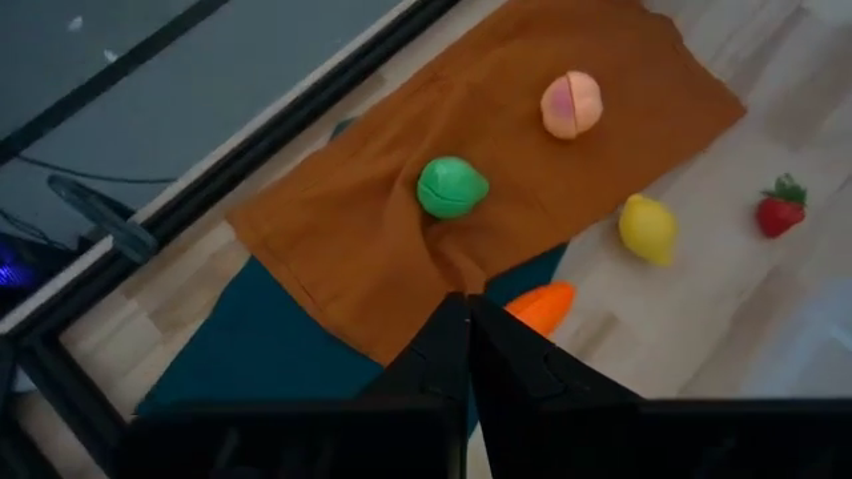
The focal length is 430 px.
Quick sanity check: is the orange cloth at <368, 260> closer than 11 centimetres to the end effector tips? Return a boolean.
False
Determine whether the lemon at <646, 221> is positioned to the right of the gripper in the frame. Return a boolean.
True
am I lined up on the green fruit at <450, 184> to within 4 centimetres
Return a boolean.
True
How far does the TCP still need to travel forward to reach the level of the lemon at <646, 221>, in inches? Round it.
9 inches
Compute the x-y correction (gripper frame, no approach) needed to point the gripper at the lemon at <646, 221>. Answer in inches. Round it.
6 inches to the right, 2 inches down
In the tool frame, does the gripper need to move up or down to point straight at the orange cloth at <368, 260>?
Down
